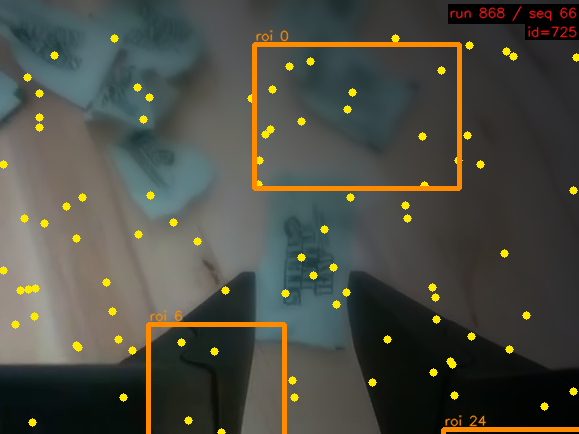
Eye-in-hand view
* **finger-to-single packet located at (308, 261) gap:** 3.3 cm
